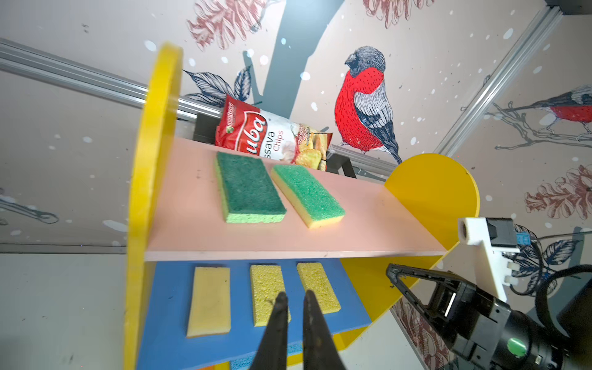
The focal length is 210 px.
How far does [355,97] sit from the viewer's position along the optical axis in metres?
0.571

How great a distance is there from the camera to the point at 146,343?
32.9 cm

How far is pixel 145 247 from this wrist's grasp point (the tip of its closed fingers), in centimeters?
14.2

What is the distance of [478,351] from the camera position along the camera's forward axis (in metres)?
0.202

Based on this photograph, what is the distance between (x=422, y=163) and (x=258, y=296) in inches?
17.93

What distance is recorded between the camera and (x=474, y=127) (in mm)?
687

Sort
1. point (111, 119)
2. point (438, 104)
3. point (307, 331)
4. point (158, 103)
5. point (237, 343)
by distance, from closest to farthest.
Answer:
point (307, 331) < point (158, 103) < point (237, 343) < point (111, 119) < point (438, 104)

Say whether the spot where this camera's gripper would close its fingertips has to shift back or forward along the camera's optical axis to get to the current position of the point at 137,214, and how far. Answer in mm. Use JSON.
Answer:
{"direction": "forward", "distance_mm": 56}

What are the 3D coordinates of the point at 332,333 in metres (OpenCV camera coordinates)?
(0.084, 0.320, 0.465)

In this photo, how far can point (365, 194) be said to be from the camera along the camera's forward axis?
1.499ft

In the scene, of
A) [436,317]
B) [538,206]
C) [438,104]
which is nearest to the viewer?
[436,317]

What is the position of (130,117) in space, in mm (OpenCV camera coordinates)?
(-344, -123, 436)

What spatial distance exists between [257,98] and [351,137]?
303 millimetres

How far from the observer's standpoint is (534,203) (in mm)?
536

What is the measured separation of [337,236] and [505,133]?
0.676 meters

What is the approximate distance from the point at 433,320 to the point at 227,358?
32.7 centimetres

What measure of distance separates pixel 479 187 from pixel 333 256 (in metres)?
0.650

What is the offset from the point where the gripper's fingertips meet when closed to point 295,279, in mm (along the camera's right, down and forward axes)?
(4, 186, 437)

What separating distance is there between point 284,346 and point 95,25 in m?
0.522

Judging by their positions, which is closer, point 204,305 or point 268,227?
point 268,227

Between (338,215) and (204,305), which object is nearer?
(338,215)

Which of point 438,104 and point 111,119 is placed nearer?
point 111,119

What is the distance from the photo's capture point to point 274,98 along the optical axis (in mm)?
510

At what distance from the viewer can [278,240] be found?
9.46 inches

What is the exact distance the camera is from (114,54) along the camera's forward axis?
373 millimetres

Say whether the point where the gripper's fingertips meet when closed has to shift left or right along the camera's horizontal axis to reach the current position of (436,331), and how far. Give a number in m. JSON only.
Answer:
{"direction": "right", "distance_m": 0.164}

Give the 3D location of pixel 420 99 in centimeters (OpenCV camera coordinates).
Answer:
(38.2, -23.0, 62.9)
